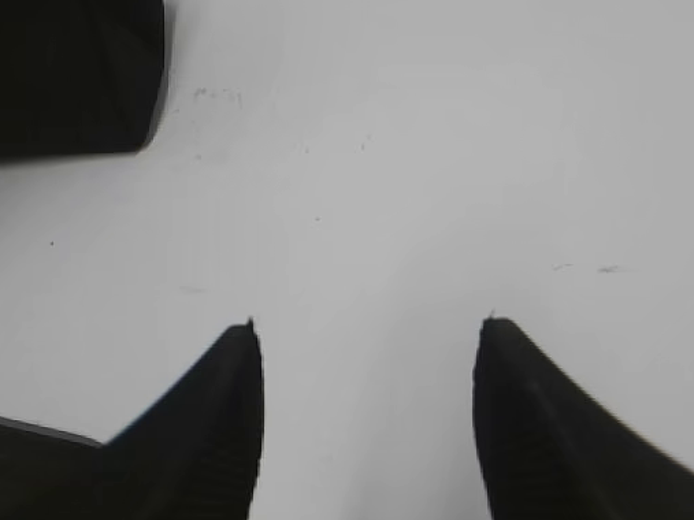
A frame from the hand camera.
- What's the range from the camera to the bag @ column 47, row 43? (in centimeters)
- Somewhere near 37.0 cm.
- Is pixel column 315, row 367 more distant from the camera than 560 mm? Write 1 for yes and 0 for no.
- 0
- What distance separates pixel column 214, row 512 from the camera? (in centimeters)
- Estimated at 8.7 cm.
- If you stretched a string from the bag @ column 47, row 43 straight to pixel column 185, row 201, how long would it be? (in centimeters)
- Straight line: 11.1 cm.
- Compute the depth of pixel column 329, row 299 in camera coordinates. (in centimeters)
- Depth: 37.2 cm.
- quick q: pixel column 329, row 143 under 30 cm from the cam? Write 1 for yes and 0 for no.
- 0
